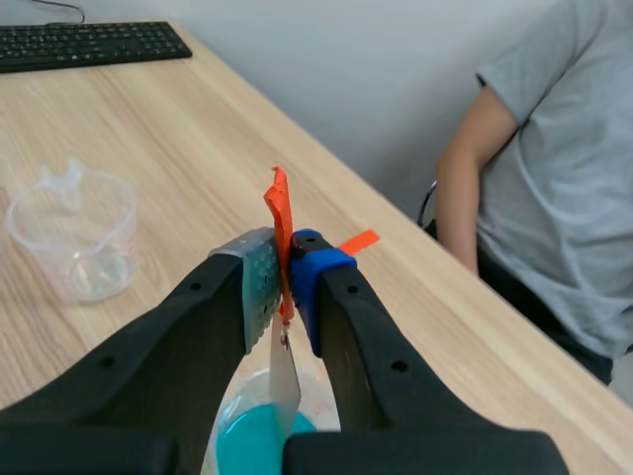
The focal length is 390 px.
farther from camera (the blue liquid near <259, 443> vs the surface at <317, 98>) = the surface at <317, 98>
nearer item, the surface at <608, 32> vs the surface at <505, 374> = the surface at <505, 374>
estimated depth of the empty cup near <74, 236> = 39 centimeters
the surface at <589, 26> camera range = 62 centimeters
